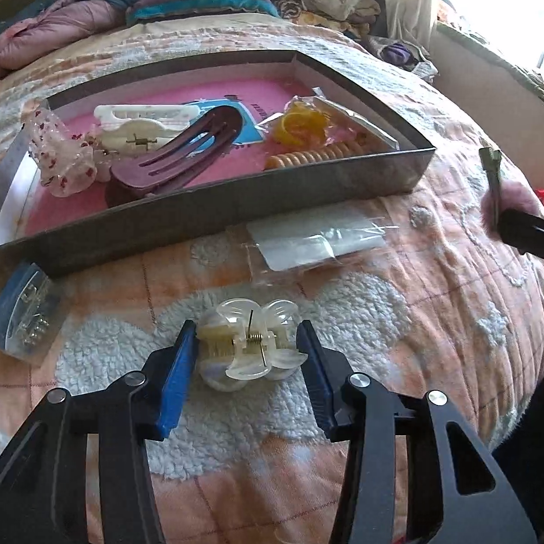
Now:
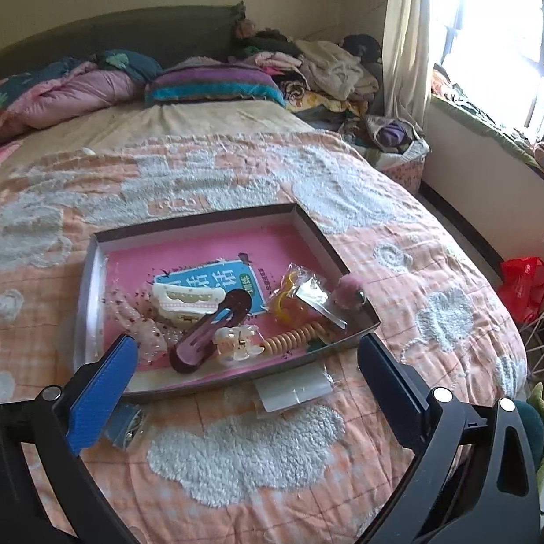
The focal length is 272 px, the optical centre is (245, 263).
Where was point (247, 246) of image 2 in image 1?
[236, 90]
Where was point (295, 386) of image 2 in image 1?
[322, 231]
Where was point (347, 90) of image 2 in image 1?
[347, 10]
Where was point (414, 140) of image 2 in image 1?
[420, 61]
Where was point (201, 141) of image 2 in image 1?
[185, 35]
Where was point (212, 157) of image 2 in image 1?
[197, 42]
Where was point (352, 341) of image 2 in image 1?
[402, 173]
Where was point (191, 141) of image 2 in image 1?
[174, 35]
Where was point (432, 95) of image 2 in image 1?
[438, 22]
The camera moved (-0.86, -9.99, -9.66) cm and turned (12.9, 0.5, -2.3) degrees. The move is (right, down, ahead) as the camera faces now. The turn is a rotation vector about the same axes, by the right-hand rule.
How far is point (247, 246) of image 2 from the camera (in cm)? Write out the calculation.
Match in image 1: (236, 90)
Lens distortion: too large to triangulate
Depth by eye: about 37.3 cm
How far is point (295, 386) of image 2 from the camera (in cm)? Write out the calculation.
Match in image 1: (322, 231)
Lens distortion: too large to triangulate
Depth by eye: about 23.3 cm
